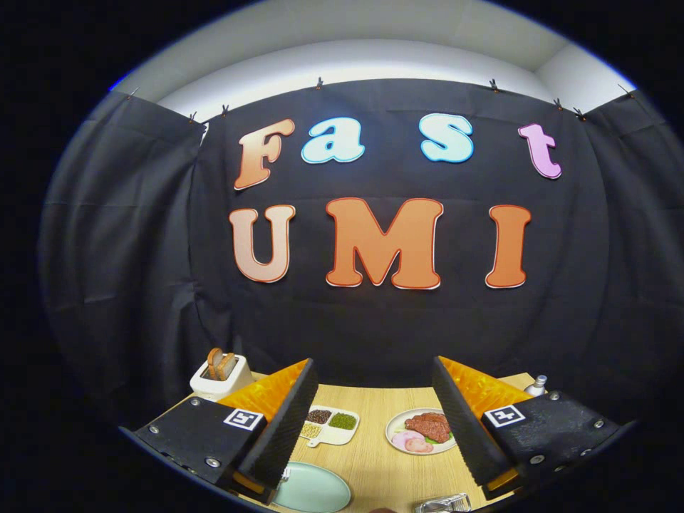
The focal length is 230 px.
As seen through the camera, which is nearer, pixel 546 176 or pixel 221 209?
pixel 546 176

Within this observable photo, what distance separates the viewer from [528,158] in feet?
1.675

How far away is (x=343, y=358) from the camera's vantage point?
78.3 centimetres

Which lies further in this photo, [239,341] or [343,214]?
[239,341]

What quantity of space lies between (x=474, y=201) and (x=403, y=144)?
29.2 cm

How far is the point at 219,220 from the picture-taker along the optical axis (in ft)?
2.743

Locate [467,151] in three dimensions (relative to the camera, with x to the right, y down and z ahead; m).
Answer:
(0.368, -0.378, 0.571)

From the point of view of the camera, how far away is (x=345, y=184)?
2.257 feet

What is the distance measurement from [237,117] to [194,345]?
1.167 m

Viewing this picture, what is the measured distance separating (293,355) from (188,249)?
2.224 ft

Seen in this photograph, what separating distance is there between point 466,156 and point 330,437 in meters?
0.986

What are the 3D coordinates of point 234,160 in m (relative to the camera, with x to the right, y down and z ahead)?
(-0.442, -0.434, 0.786)

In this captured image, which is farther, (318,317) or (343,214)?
(318,317)

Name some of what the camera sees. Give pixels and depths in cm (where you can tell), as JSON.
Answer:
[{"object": "pale green plate", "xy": [312, 490]}, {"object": "small bottle", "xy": [538, 385], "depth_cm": 29.3}, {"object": "wooden table", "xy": [376, 456]}, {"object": "wire cutlery holder", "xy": [444, 504]}]

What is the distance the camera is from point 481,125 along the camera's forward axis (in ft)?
1.775

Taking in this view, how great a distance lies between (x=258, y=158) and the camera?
2.486 feet

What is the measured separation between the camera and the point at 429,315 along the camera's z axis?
0.680 metres

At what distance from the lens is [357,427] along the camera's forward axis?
0.472 meters
